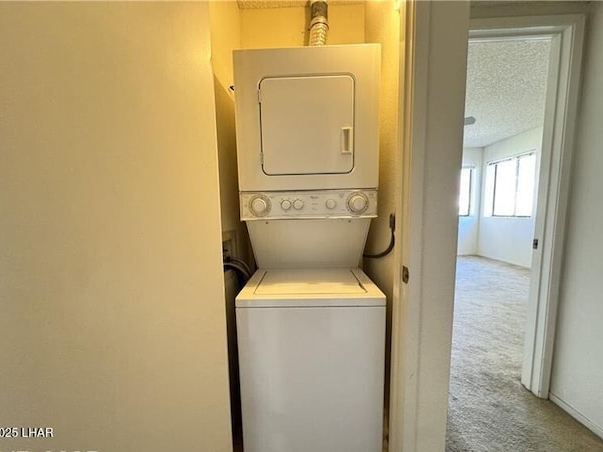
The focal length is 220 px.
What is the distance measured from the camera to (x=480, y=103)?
3.62 m

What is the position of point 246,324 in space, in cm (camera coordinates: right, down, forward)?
(-26, 45, 101)

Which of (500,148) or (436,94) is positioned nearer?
(436,94)

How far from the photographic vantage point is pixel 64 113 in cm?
64

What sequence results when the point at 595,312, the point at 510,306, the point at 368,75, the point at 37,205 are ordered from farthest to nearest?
1. the point at 510,306
2. the point at 595,312
3. the point at 368,75
4. the point at 37,205

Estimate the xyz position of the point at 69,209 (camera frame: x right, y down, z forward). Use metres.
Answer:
(-0.72, -0.05, 0.67)

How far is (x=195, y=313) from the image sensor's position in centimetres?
87

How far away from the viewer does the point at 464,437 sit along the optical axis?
1370 millimetres

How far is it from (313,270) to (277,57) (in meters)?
1.19

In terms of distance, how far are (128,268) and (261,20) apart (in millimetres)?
1832

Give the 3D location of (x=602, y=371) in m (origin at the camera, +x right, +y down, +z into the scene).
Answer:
(1.80, 0.87, 1.35)

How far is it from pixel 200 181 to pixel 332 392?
111 centimetres

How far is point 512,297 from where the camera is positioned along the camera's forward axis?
350 cm

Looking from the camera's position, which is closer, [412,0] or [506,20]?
[412,0]

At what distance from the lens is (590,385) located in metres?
1.41

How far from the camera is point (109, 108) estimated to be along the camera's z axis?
0.68 metres

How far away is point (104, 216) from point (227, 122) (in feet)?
2.83

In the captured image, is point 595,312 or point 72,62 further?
point 595,312

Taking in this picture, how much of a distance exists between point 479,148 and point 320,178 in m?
7.45

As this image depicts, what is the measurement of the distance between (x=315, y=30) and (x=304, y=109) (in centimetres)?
73

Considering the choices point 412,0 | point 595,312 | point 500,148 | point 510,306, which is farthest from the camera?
point 500,148

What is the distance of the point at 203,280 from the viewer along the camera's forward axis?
34.4 inches

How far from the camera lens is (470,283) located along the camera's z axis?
423 cm
